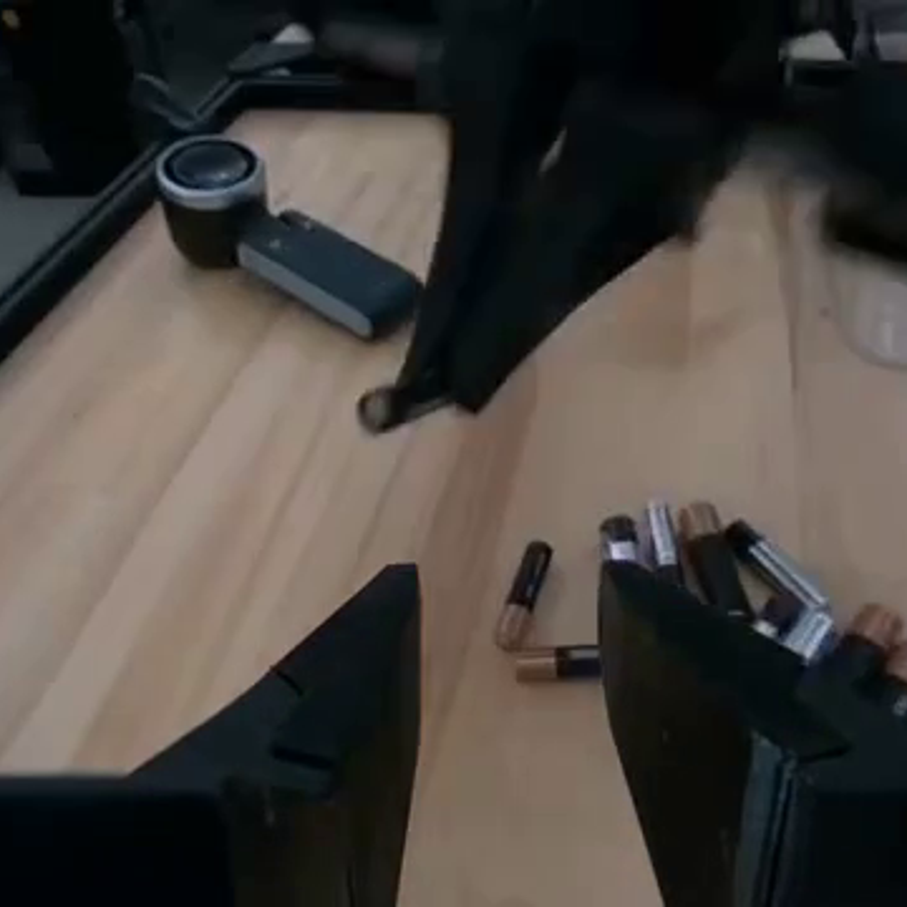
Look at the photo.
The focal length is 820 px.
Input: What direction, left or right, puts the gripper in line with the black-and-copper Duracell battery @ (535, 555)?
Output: I'd say right.
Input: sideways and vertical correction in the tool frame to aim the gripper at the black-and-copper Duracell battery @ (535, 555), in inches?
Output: Move the gripper 1 inch right and 3 inches down.
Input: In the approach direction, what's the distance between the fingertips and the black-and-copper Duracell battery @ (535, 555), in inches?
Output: Still 7 inches.
